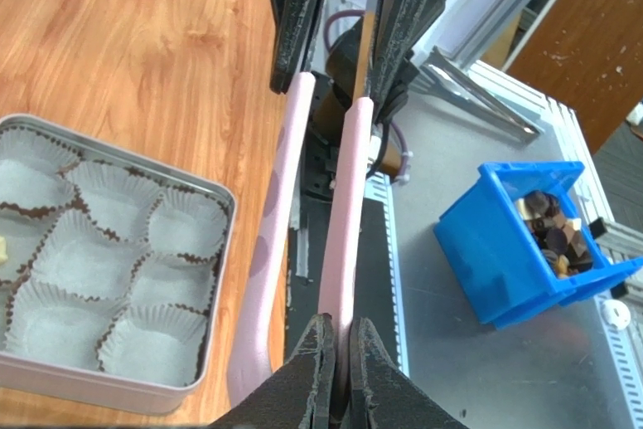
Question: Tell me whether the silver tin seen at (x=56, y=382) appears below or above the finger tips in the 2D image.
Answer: below

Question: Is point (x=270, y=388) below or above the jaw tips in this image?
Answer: below

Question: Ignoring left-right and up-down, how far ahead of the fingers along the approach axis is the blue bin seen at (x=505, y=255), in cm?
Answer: 28.8 cm

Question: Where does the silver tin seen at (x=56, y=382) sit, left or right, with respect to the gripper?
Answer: left

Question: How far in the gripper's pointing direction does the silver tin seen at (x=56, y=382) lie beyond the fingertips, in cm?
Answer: 7.8 cm

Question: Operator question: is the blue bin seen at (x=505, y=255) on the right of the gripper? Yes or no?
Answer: yes

